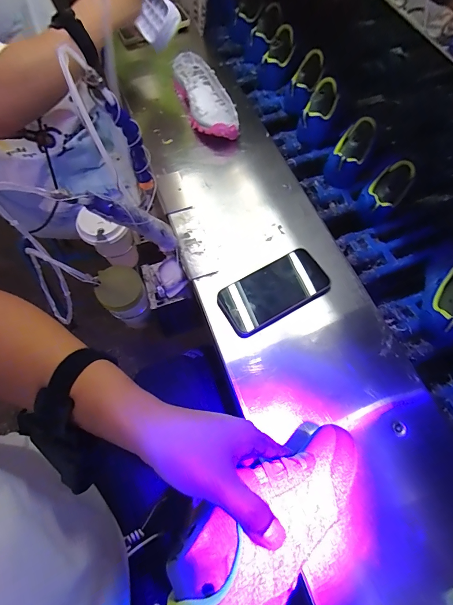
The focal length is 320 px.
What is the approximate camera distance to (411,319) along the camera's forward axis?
1.690 ft

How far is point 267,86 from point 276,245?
482mm

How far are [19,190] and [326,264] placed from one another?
637 mm

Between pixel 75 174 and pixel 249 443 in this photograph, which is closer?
pixel 249 443

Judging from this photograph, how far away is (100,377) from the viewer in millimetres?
268

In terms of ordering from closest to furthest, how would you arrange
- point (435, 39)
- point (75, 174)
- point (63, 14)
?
point (63, 14) < point (75, 174) < point (435, 39)

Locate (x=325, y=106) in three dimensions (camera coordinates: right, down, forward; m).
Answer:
(0.190, -0.379, 0.620)

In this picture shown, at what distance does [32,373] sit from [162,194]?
36.0cm

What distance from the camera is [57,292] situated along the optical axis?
867 mm

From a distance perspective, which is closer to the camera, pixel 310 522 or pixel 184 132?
pixel 310 522

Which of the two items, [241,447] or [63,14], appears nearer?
[241,447]

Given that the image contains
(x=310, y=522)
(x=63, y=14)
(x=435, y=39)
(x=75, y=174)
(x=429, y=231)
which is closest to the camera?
(x=310, y=522)

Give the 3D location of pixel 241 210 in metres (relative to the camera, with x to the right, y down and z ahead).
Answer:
(0.025, -0.159, 0.553)

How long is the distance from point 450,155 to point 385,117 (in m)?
0.24

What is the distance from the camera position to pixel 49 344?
340 mm

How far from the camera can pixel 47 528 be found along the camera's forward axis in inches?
11.14

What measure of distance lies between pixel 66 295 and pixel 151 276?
0.15 meters

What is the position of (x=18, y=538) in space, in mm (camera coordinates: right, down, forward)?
(-162, 183, 250)

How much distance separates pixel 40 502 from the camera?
29.4 cm

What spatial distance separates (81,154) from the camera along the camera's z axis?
687 mm

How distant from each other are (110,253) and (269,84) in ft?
1.80

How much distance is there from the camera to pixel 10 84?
388 mm

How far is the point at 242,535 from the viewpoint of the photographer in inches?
9.17
